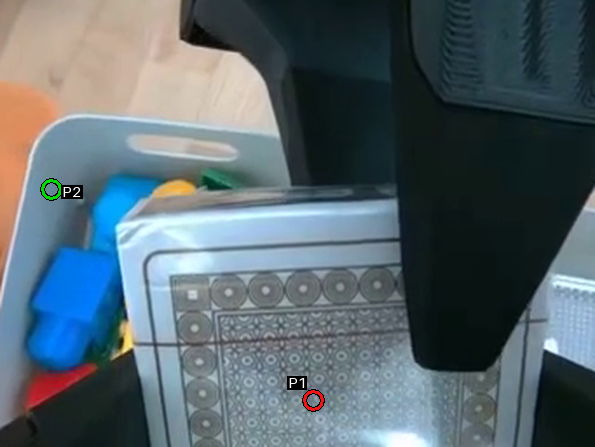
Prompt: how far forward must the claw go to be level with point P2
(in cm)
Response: approximately 18.9 centimeters

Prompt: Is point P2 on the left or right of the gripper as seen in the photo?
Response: left

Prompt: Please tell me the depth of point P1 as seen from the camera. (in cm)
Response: approximately 9.0 centimeters

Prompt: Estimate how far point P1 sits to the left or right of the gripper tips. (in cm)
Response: 0.5 centimeters to the left

